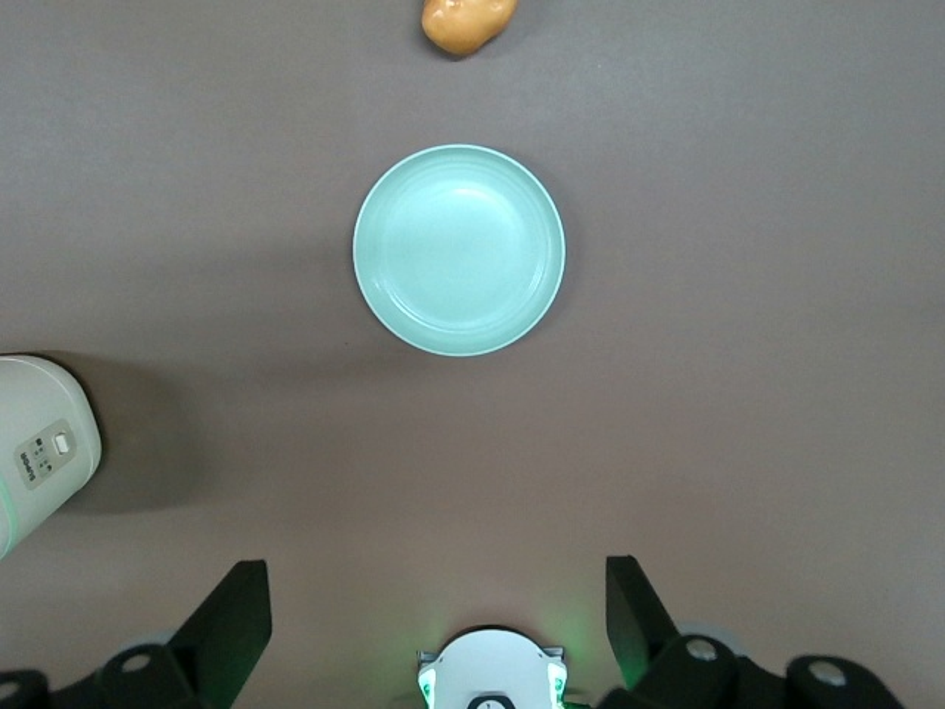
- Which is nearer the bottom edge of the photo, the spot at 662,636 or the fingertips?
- The spot at 662,636 is nearer the bottom of the photo than the fingertips.
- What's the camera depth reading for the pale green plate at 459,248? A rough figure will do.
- Its depth is about 54 centimetres.
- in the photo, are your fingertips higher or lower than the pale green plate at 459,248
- The fingertips are lower in the photo.
